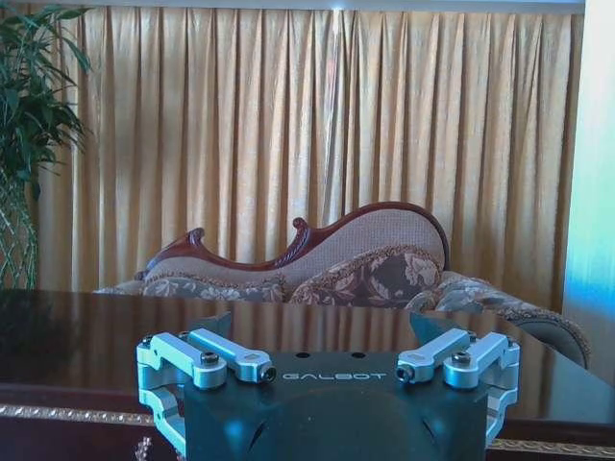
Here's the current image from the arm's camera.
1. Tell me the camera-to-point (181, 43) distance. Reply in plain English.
2.55 m, roughly.
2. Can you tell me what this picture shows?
A two-fingered robot gripper is in front of a shiny dark wooden table, with an ornate sofa, long golden-beige curtains and a leafy green plant behind it.
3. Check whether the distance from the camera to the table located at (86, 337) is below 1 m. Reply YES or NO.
YES
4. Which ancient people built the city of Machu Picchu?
Machu Picchu was built by the Inca in the fifteenth century.
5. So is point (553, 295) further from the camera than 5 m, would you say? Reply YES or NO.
NO
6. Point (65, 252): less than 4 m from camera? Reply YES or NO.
YES
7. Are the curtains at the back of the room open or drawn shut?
The curtains are drawn shut.
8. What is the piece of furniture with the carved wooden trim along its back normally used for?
Sitting or lounging on
